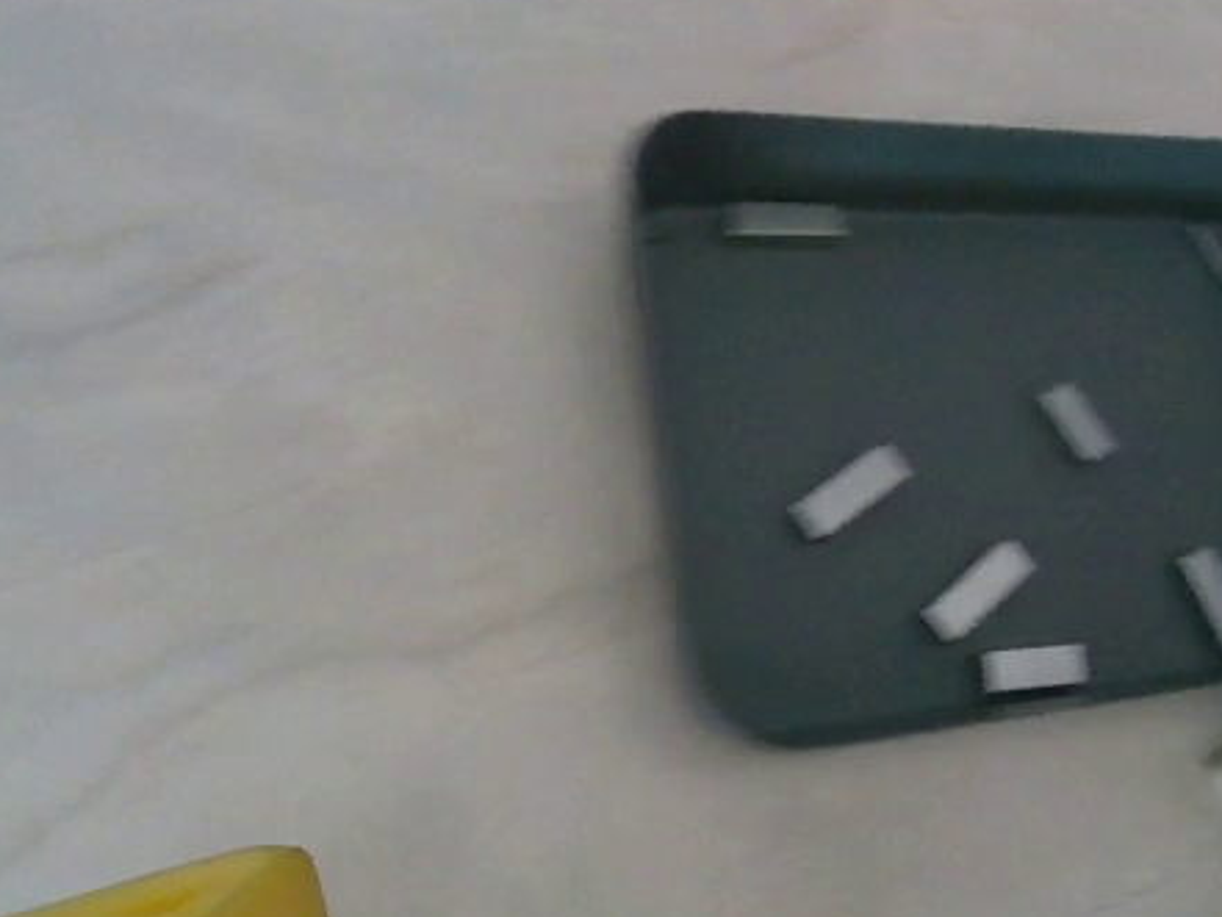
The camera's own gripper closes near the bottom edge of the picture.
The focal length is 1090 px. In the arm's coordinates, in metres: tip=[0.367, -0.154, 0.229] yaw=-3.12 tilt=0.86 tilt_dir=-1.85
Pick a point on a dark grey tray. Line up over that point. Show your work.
Dark grey tray: at (1004, 267)
Spot straight below the gripper: (511, 902)
Offset right in the image ≈ 0.153 m
Offset up in the image ≈ 0.209 m
Image right, in the arm's axes = (cos(yaw), sin(yaw)) = (cos(-3.12), sin(-3.12)) = (-1.000, -0.022)
Image up, in the arm's axes = (-sin(yaw), cos(yaw)) = (0.022, -1.000)
Move = offset right · image right + offset up · image up = 0.153 · (-1.000, -0.022) + 0.209 · (0.022, -1.000) = (-0.148, -0.212) m
New position = tip + move = (0.367, -0.154) + (-0.148, -0.212) = (0.219, -0.366) m
Length of the move = √((-0.148)² + (-0.212)²) = 0.259 m
Lined up before the move (within 0.02 m)? 0.259 ≥ 0.02, so no
